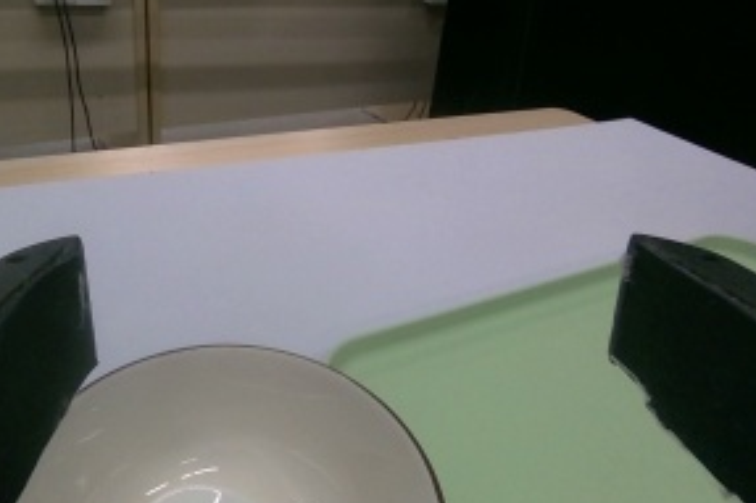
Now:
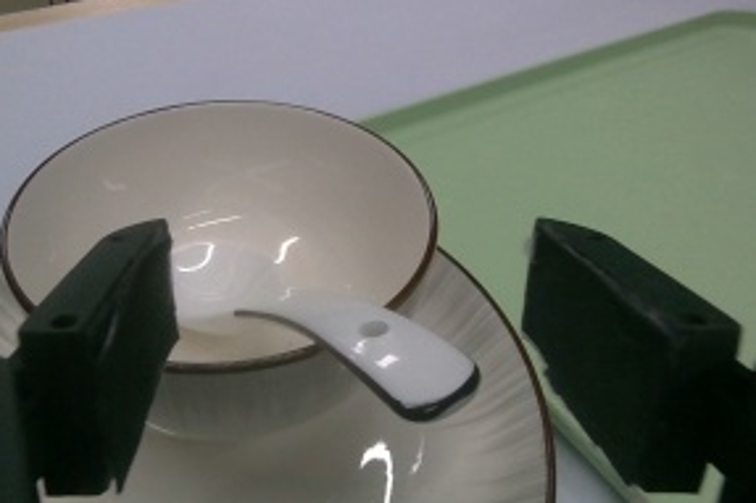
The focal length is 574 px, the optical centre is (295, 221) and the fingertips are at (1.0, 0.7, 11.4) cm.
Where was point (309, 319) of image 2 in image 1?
out of view
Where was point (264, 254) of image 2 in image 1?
out of view
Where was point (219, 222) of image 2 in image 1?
[223, 474]
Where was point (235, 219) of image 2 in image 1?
[240, 473]
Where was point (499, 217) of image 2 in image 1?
[501, 463]
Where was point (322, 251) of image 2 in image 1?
out of view
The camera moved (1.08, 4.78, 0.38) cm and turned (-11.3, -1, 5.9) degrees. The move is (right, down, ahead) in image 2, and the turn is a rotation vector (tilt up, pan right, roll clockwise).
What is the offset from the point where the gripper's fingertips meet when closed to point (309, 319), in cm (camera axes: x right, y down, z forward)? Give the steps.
In image 1: out of view, so can't triangulate
Estimated depth ≈ 12.0 cm
Right of the camera = (x - centre x) · depth / focal length = (309 - 295) · 12.0 / 574 = 0.3 cm
Down from the camera = (y - centre y) · depth / focal length = (319 - 221) · 12.0 / 574 = 2.0 cm
From the fingertips = (right, down, depth) - fingertips = (0.3, 2.0, 12.0) - (1.0, 0.7, 11.4) = (-0.7, 1.3, 0.6) cm
If I closed now, would that point be between the fingertips? maybe
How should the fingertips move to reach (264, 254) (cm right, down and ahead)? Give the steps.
In image 1: out of view, so can't triangulate
Estimated depth ≈ 19.6 cm
Right of the camera = (x - centre x) · depth / focal length = (264 - 295) · 19.6 / 574 = -1.1 cm
Down from the camera = (y - centre y) · depth / focal length = (254 - 221) · 19.6 / 574 = 1.1 cm
From the fingertips = (right, down, depth) - fingertips = (-1.1, 1.1, 19.6) - (1.0, 0.7, 11.4) = (-2.1, 0.4, 8.2) cm
If I closed now, would that point be between the fingertips? no
